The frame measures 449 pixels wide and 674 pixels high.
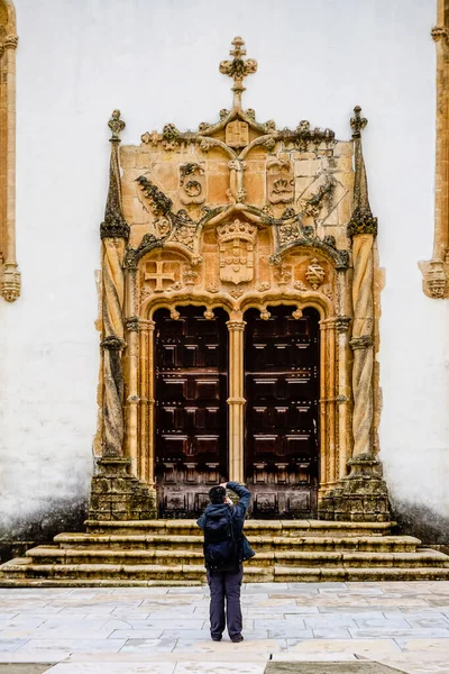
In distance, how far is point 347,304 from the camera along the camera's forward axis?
12.1 meters

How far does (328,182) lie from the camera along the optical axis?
1228 cm

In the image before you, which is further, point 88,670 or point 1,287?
point 1,287

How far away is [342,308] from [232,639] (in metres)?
5.26

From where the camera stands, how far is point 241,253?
12.3m

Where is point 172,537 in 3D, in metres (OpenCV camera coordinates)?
(-0.55, 2.11, 11.23)

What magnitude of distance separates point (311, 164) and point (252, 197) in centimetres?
78

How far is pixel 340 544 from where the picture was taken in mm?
11109

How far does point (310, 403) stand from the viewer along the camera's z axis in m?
12.4

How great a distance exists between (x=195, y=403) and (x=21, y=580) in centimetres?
290

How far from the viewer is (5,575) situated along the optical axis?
10969mm

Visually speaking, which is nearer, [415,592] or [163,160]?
[415,592]

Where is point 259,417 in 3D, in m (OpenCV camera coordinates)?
(0.41, 0.93, 12.38)

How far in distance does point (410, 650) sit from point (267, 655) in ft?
3.18

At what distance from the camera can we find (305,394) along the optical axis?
12.4 metres

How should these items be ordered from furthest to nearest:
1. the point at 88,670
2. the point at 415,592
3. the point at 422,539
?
the point at 422,539, the point at 415,592, the point at 88,670

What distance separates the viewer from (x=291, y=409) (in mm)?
12359

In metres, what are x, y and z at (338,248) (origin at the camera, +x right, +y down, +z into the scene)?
(1.30, -1.01, 12.22)

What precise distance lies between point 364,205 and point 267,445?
9.70 feet

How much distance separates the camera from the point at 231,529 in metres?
7.62

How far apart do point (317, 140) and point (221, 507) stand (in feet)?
19.5

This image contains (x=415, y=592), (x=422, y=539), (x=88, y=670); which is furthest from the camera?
(x=422, y=539)

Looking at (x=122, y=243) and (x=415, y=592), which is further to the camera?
(x=122, y=243)
